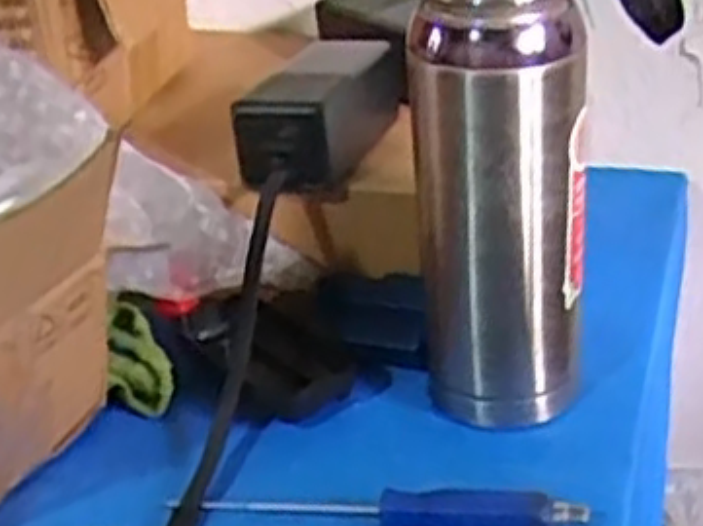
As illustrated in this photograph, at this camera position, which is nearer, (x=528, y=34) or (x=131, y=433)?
(x=528, y=34)

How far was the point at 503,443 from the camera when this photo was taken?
1.875ft

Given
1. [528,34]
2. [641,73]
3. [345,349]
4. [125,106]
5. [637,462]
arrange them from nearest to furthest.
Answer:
[528,34]
[637,462]
[345,349]
[125,106]
[641,73]

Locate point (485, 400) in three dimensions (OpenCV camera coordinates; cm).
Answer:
(6.5, 6.7, 58.2)

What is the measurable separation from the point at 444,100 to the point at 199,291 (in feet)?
0.678

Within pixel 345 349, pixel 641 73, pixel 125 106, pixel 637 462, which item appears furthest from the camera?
pixel 641 73

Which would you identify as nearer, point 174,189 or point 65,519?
point 65,519

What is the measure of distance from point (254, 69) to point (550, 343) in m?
0.378

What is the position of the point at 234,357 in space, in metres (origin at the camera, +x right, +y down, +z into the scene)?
(-0.061, 0.050, 0.642)

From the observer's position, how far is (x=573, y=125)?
52.8cm

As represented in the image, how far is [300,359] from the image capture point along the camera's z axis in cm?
65.3

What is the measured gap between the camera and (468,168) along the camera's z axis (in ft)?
1.745

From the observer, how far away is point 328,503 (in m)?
0.538

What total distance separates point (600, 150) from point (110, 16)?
359 millimetres

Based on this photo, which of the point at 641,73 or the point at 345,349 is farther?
the point at 641,73

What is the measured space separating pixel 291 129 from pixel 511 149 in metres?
0.153

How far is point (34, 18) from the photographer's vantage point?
25.74 inches

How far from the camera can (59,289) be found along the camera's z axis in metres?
0.551

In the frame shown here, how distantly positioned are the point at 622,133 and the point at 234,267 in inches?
12.70

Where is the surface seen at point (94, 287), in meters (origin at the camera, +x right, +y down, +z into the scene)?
(-0.119, 0.012, 0.577)

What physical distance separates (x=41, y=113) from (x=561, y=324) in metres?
0.288

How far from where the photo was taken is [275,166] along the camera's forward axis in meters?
0.662

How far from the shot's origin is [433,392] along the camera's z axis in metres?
0.606
